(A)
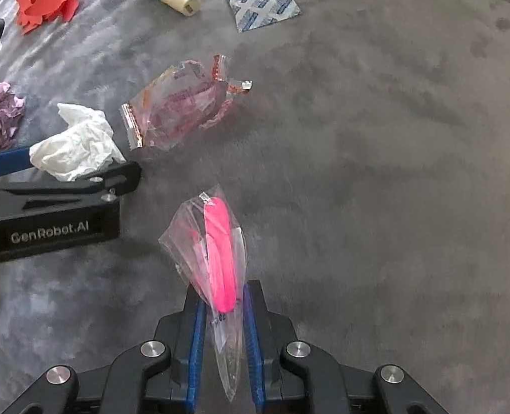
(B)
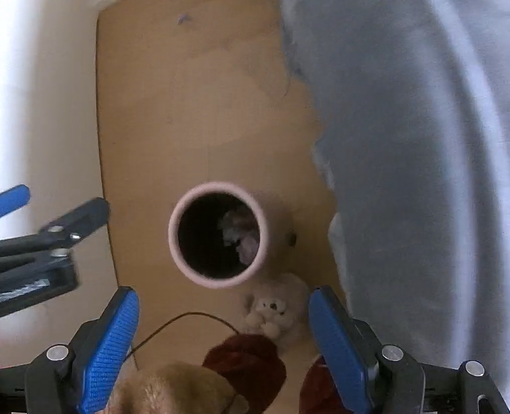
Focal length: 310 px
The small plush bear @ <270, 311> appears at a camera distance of 637mm.
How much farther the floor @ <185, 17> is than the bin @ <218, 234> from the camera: 107mm.
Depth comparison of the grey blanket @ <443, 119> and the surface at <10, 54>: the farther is the surface at <10, 54>.
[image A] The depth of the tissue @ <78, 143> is 165mm.
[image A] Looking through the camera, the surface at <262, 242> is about 155mm away.
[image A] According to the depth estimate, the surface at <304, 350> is 72mm from the camera.
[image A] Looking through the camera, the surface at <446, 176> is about 140mm away.
